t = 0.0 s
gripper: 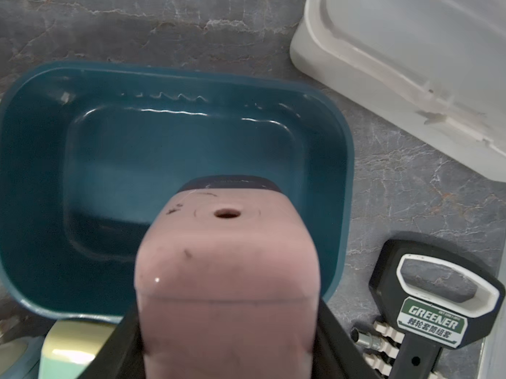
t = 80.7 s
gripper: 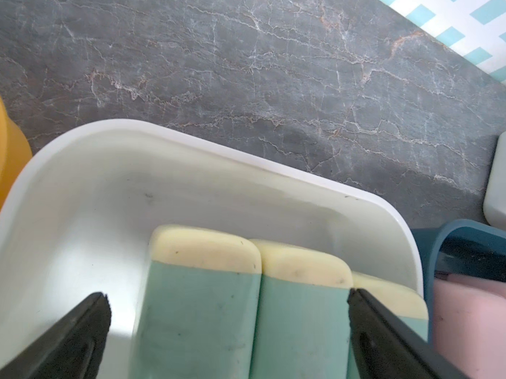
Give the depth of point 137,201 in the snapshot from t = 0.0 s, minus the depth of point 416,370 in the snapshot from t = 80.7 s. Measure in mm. 146 mm.
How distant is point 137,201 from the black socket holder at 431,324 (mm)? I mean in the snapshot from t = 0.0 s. ~308 mm.
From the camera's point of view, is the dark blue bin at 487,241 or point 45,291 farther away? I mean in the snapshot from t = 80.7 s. The dark blue bin at 487,241.
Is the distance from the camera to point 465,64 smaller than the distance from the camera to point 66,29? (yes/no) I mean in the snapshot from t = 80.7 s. No.
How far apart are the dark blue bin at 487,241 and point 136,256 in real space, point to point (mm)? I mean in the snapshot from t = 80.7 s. ~298 mm.
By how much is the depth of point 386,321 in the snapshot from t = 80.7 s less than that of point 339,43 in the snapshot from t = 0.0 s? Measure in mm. 77 mm.
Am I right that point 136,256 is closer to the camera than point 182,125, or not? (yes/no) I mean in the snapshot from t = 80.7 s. Yes.
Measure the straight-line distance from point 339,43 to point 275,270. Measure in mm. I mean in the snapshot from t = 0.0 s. ~154 mm.
